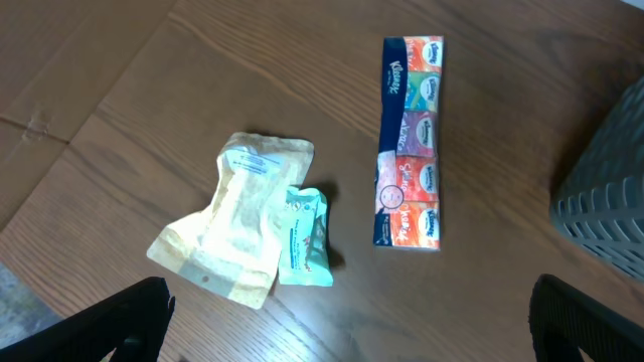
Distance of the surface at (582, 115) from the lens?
around 42.7cm
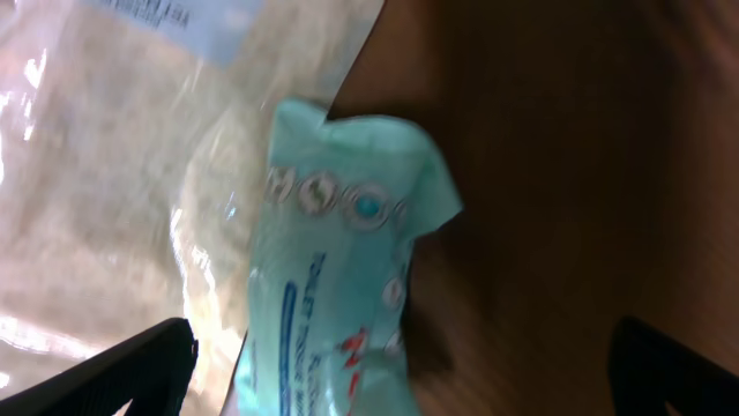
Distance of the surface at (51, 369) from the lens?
around 13.1cm
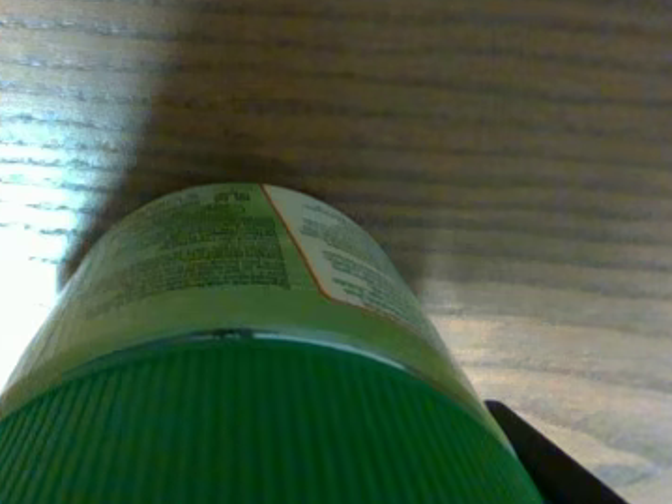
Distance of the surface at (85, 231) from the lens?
around 11.2cm
